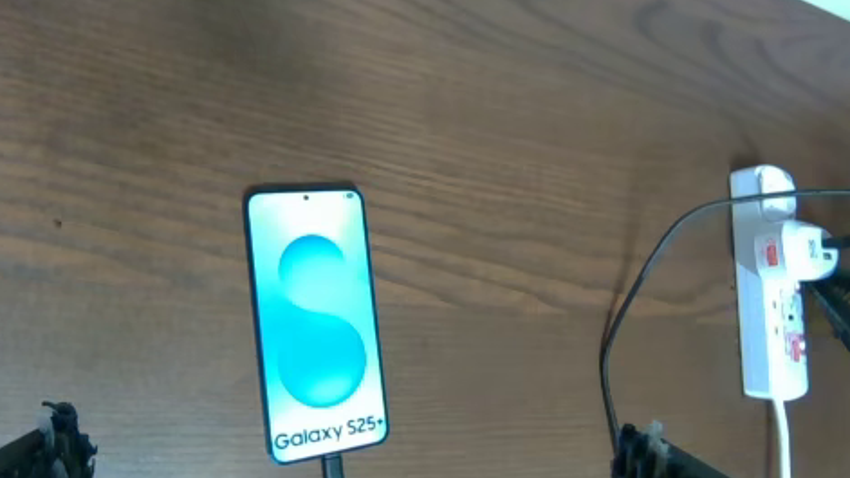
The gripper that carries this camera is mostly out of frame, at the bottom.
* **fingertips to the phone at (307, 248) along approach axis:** 24 cm
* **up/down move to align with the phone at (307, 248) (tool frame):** 7 cm down
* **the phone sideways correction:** 3 cm left
